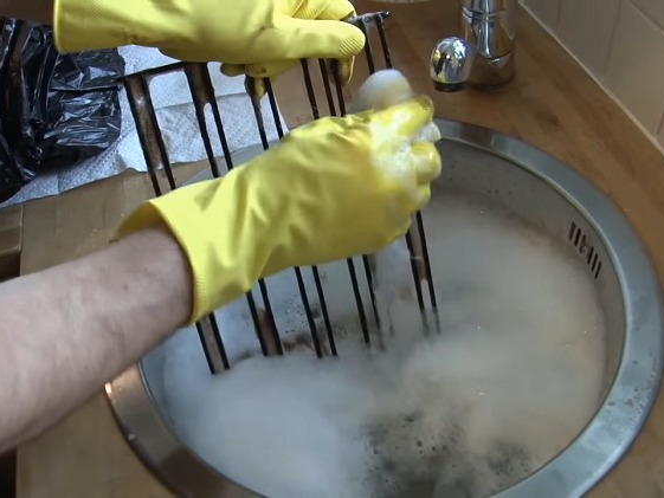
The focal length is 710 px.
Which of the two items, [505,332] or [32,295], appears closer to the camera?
[32,295]

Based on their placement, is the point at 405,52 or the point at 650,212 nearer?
the point at 650,212

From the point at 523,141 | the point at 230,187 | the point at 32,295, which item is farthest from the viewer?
the point at 523,141

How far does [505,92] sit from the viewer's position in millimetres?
1006

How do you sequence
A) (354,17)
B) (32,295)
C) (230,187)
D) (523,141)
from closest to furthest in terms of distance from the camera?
1. (32,295)
2. (230,187)
3. (354,17)
4. (523,141)

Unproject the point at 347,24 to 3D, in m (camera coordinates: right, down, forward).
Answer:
(0.02, -0.22, 0.70)

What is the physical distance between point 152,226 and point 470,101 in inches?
23.3

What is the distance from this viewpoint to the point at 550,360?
0.84m

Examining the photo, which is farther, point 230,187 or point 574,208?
point 574,208

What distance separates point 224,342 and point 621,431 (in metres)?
0.48

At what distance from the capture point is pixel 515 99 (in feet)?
3.26

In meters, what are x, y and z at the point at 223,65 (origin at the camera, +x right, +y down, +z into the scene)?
(-0.11, -0.19, 0.72)

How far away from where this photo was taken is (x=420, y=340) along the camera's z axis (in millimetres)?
905

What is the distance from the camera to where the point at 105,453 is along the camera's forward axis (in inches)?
26.7

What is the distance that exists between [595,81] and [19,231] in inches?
31.6

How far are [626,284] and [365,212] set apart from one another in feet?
1.10

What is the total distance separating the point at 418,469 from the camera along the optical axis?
0.80 meters

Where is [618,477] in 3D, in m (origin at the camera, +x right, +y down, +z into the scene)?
(0.25, 0.20, 0.63)

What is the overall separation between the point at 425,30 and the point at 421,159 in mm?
584

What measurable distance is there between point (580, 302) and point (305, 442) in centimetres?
37

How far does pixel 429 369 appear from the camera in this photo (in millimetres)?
880

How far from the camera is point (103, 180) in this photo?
0.96 meters

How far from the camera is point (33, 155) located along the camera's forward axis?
92cm
